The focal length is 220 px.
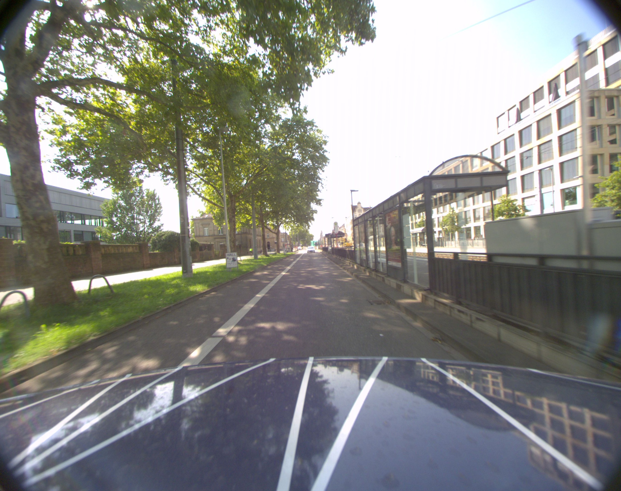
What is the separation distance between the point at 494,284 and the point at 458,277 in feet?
2.41

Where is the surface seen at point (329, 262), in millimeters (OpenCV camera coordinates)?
(1690, 1358, 20749)

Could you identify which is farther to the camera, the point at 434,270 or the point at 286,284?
the point at 286,284

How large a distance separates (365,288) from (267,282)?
4.66 metres

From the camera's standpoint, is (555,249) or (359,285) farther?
(359,285)

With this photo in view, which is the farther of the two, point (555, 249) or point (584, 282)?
point (555, 249)

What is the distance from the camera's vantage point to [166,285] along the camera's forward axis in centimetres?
1028

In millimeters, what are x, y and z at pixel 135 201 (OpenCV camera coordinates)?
(-27370, -7244, 33817)

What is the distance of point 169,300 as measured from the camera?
6538 millimetres

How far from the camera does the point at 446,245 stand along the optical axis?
28.5 metres

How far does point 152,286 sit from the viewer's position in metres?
9.97

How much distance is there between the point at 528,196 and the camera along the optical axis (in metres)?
35.5

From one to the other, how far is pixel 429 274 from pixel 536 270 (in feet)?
7.15

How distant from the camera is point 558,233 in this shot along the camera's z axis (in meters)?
2.25

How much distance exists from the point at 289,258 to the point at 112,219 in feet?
92.8

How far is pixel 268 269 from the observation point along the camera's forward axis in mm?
15862

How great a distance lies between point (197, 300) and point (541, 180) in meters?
48.8

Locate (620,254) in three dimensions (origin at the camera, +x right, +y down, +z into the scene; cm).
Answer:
(258, 6, 182)

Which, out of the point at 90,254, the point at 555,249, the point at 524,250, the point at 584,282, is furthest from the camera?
the point at 90,254

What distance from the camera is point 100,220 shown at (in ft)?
111

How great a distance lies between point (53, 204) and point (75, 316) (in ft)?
193

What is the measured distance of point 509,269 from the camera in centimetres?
284

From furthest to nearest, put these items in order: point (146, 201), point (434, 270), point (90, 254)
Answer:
point (146, 201)
point (90, 254)
point (434, 270)
